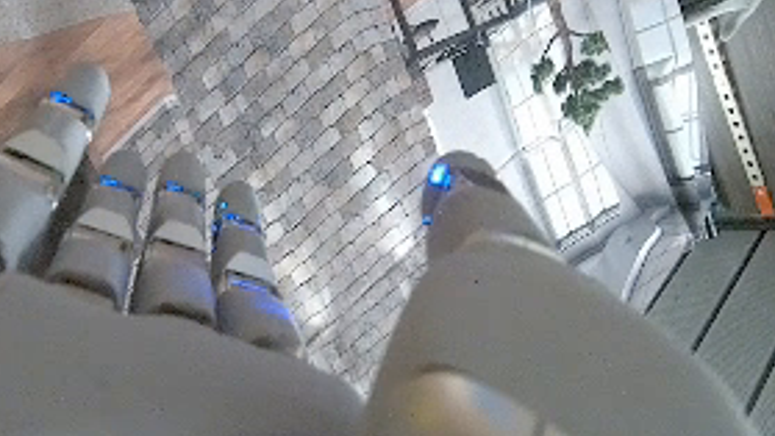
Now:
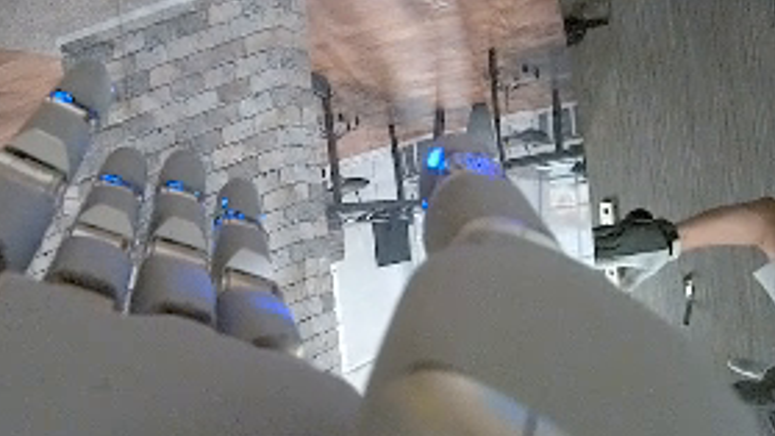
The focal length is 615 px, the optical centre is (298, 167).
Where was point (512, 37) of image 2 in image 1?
out of view
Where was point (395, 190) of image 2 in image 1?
[465, 19]
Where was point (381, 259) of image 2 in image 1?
[468, 90]
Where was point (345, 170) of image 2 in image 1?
[413, 18]
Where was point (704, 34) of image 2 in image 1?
out of view
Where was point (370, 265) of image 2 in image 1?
[459, 98]
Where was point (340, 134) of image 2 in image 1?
out of view
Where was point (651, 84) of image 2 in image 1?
out of view
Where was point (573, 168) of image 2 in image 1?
out of view
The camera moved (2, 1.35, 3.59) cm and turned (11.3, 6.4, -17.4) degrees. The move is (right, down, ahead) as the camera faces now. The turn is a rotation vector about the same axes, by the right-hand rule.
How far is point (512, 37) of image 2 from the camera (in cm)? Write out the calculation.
In image 1: out of view, so can't triangulate
Depth: about 95.2 cm
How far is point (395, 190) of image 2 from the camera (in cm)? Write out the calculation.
In image 1: (465, 19)
Lens distortion: small, but non-square pixels can throw off triangulation
Depth: about 77.1 cm
